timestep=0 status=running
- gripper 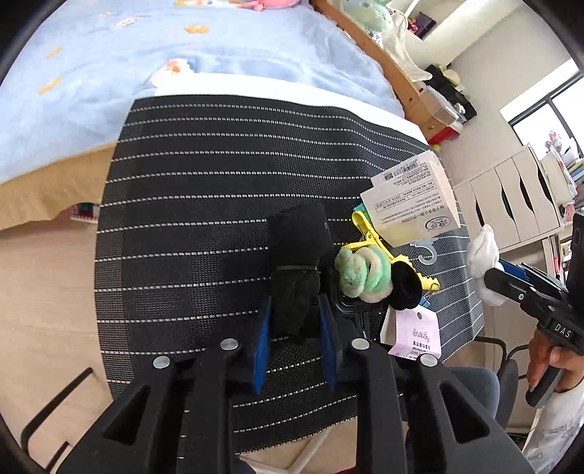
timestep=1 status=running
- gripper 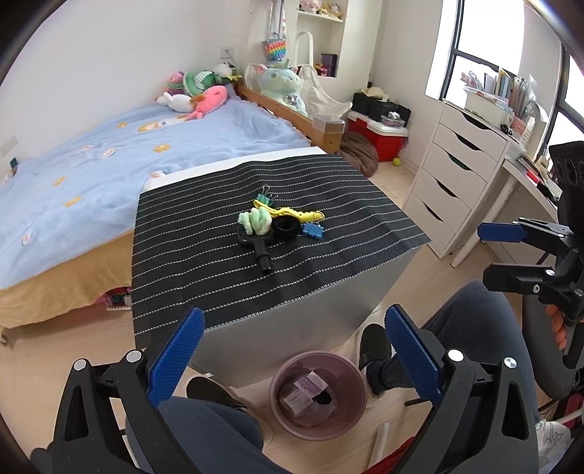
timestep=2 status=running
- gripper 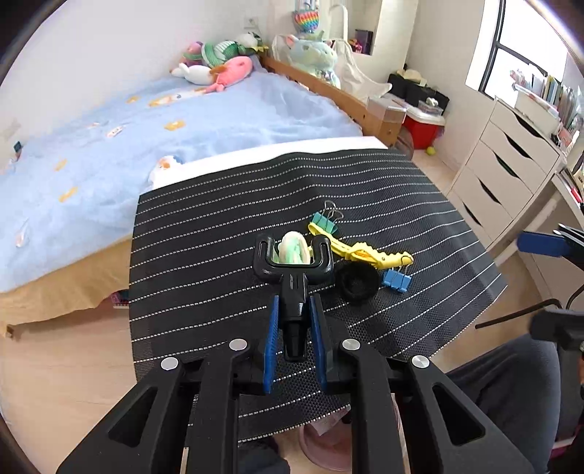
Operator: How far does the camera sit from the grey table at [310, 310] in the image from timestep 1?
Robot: That's 0.284 meters.
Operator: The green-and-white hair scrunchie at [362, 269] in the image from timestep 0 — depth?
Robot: 0.136 meters, roughly.
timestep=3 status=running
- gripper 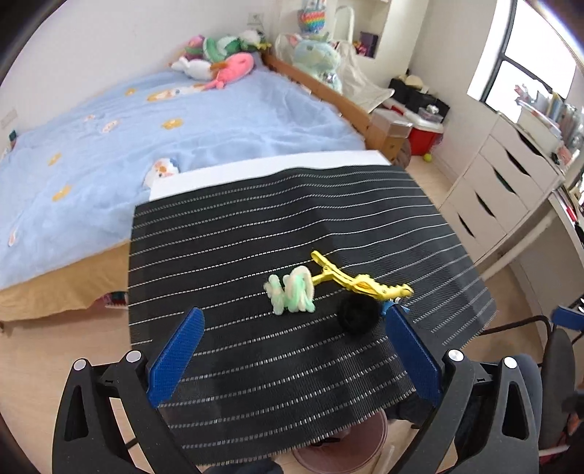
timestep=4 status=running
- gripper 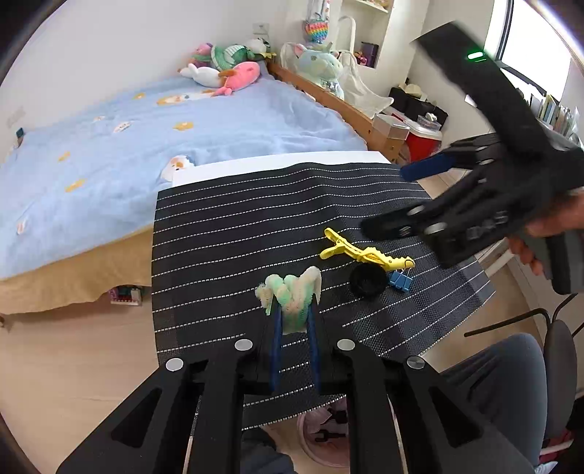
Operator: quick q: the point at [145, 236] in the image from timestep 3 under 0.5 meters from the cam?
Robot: Yes.
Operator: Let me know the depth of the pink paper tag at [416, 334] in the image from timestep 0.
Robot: Estimated at 0.149 meters.
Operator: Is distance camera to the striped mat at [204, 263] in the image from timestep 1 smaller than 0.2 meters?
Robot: No.
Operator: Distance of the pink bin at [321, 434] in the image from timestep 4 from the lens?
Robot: About 0.446 meters from the camera.
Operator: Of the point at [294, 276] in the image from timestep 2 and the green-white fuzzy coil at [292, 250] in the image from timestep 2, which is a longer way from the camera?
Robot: I think the green-white fuzzy coil at [292, 250] in the image from timestep 2.
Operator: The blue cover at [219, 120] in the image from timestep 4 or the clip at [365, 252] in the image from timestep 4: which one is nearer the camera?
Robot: The clip, I think.
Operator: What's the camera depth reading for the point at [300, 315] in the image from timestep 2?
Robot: 0.112 meters.
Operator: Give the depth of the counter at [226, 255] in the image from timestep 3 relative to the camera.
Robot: I'd estimate 0.218 meters.
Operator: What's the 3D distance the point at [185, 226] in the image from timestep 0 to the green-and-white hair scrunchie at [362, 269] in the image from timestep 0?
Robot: I'd say 0.117 meters.
